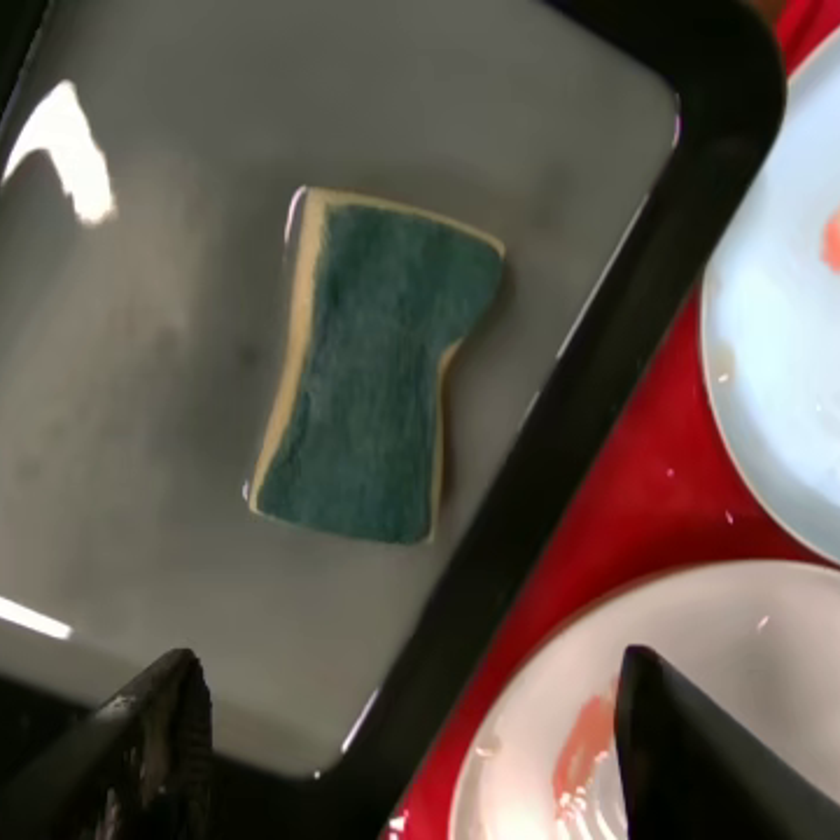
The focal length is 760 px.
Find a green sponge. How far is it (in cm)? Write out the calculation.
Pixel: (395, 269)
Opposite edges: (347, 536), (402, 207)
Size in pixels = sqrt((402 - 347)^2 + (536 - 207)^2) = 334 px
True size: about 8.8 cm
Distance = focal length * true size / size in pixels = 760 * 8.8 / 334 = 20.0 cm
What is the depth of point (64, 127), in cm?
20.4
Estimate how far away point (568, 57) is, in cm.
21.3
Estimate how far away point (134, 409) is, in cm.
22.3
